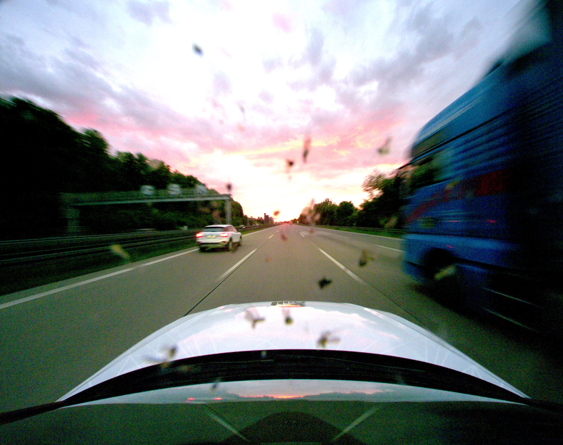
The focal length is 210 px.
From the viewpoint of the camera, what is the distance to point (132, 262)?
864 cm

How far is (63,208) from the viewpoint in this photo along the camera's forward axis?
30.1 meters

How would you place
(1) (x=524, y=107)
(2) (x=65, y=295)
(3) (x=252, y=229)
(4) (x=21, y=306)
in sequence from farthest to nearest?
(3) (x=252, y=229) → (2) (x=65, y=295) → (4) (x=21, y=306) → (1) (x=524, y=107)

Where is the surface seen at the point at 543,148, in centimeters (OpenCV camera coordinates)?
(275, -77, 225)

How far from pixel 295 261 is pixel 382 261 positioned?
3281 millimetres

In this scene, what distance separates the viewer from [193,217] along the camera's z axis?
77355mm

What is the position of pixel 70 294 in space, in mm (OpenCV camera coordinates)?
(-4654, 1571, 4561)

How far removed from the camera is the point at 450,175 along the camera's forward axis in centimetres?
363

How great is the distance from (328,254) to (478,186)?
23.1 feet

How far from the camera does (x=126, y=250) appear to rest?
31.8ft

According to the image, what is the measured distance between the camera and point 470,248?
3136 millimetres

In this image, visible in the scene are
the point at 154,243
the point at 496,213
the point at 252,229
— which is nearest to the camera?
the point at 496,213

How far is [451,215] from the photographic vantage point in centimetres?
352

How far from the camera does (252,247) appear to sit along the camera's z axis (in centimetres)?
1300

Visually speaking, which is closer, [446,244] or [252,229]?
[446,244]

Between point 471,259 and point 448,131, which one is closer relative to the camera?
point 471,259

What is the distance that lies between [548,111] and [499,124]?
498mm

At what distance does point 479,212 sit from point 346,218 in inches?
1967

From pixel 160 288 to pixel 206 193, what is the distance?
2847 cm

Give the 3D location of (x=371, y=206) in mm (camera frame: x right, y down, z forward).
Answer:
(14799, -2484, 35996)

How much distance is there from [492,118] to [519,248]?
5.57ft

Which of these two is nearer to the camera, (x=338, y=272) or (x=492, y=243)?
(x=492, y=243)

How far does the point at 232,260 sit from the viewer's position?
8.71m
